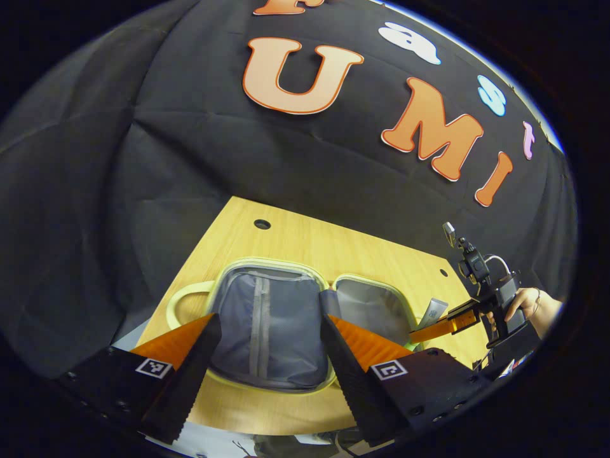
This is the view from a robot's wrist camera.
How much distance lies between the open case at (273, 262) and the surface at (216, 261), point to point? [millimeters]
roughly 151 mm
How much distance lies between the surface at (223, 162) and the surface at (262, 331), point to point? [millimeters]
roughly 611 mm
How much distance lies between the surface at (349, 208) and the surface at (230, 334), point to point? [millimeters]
roughly 632 mm
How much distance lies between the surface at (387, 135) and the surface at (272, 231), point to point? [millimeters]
roughly 519 mm
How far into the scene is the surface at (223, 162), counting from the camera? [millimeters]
roughly 638 mm
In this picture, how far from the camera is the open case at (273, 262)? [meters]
roughly 0.447 m
